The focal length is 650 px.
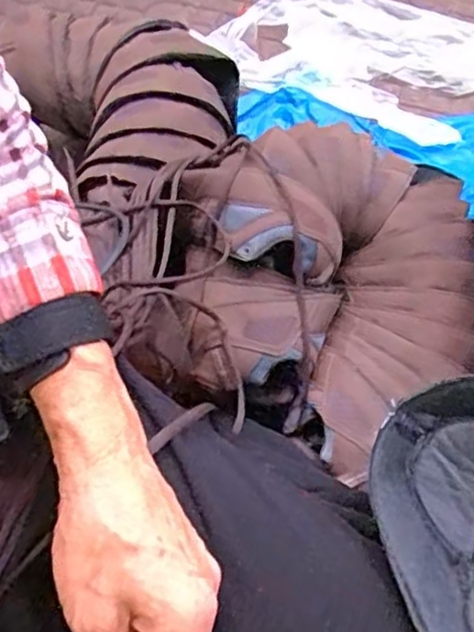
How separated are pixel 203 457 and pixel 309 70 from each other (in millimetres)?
735

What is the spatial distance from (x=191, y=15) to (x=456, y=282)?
2.402 ft

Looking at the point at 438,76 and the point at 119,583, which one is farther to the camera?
the point at 438,76

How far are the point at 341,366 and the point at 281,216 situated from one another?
0.16 m

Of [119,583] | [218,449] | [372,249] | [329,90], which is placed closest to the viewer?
[119,583]

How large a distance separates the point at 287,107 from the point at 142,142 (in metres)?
0.34

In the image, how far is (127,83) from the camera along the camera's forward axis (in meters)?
0.76

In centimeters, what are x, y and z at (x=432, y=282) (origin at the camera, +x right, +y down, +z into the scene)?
(20.4, -3.5, 67.0)

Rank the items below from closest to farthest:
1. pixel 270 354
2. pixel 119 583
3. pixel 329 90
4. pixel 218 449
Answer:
pixel 119 583 < pixel 218 449 < pixel 270 354 < pixel 329 90

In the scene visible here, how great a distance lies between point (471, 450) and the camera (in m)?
0.38

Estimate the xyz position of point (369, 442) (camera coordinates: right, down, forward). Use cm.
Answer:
(12.1, 11.3, 60.3)

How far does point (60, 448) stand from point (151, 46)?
62.0 cm

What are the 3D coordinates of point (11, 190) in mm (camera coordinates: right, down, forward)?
(-104, -59, 305)

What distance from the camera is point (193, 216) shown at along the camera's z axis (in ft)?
2.22

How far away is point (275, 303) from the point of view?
2.040 feet

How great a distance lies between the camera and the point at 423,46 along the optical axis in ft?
3.34

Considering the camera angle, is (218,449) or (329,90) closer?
(218,449)

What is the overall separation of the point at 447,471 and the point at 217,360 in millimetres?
282

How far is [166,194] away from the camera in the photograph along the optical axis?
2.164 ft

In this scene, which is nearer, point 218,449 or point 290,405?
point 218,449

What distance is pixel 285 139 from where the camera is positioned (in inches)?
26.88

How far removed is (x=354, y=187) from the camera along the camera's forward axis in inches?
27.33

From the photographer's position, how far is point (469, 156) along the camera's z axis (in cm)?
96.0
